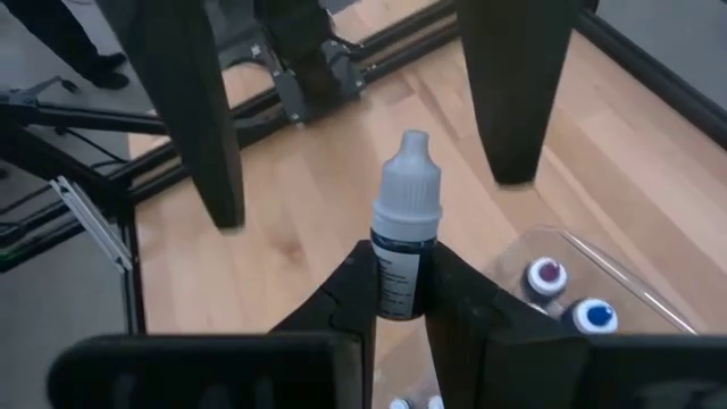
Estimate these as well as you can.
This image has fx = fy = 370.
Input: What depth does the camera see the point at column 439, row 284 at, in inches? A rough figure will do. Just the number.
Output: 3
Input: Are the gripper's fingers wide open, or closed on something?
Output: Closed on a small bottle
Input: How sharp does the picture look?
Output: Somewhat soft and slightly blurry
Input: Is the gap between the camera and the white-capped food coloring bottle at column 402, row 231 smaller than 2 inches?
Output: Nope
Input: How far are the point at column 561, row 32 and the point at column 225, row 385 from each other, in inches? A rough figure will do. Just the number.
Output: 3
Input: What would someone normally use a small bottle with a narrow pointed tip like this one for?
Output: It is normally used to dispense liquid a little at a time, such as in drops.
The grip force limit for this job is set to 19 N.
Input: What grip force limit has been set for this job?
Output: The grip force limit is set to 19 N.
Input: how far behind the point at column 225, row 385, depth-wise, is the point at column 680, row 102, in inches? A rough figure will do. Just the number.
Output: 15
